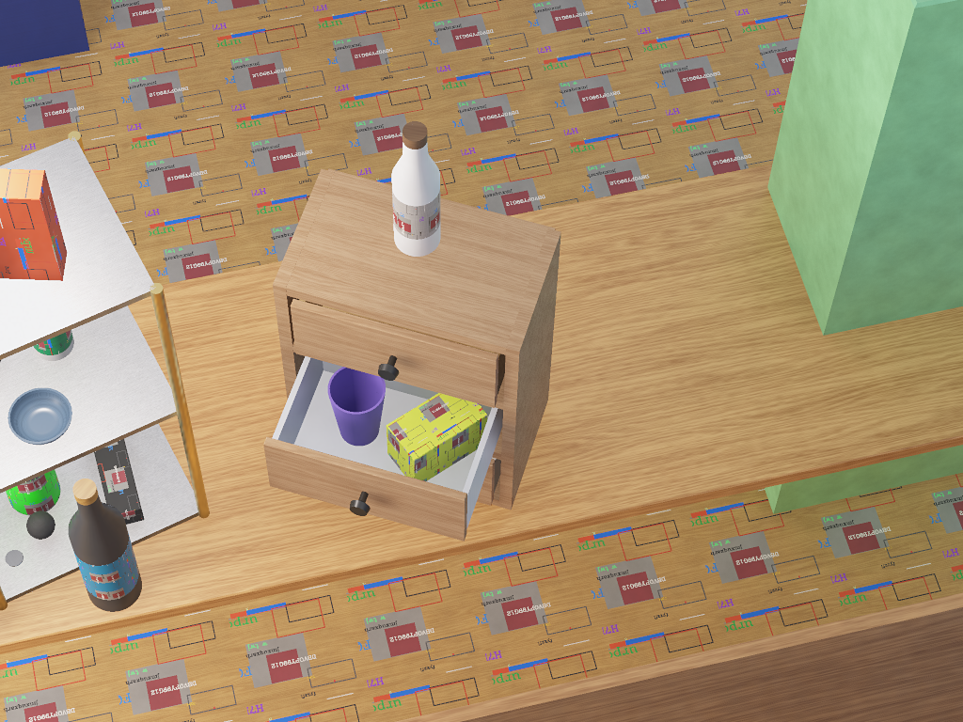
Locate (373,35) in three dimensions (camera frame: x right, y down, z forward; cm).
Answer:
(-21.0, -63.6, 439.2)

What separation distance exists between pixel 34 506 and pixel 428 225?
2.440 ft

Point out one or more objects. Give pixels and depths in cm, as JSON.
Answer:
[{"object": "bowl", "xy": [39, 415], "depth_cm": 291.8}, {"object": "bottle", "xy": [416, 195], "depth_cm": 276.9}]

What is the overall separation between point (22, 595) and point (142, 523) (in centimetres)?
19.3

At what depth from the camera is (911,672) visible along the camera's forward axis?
10.464ft

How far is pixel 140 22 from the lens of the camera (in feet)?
14.44

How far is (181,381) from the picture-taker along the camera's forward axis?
2.86 m

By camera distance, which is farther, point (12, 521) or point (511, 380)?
point (12, 521)

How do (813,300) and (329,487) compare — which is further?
(813,300)

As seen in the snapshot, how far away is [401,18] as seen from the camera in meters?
4.41

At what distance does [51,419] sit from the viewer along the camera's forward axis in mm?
2916

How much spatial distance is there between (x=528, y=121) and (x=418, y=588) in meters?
0.99

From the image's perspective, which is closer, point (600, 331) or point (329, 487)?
point (329, 487)

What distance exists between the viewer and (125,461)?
318.3 cm

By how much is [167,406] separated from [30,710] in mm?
965

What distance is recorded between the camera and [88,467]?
3.22 metres

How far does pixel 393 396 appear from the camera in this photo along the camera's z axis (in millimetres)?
3108

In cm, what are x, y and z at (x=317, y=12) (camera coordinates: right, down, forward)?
(-32.2, -68.4, 441.9)
